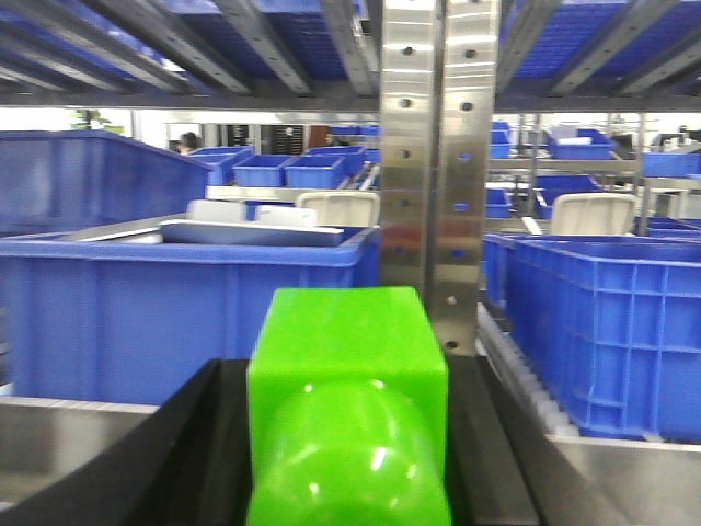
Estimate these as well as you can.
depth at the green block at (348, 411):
0.079 meters
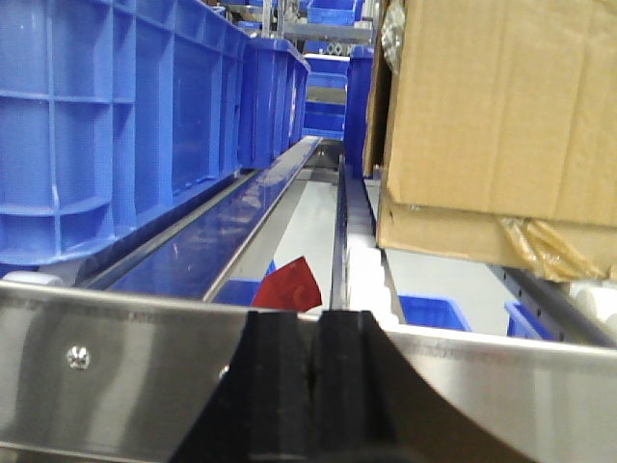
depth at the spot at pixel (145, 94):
0.308 meters
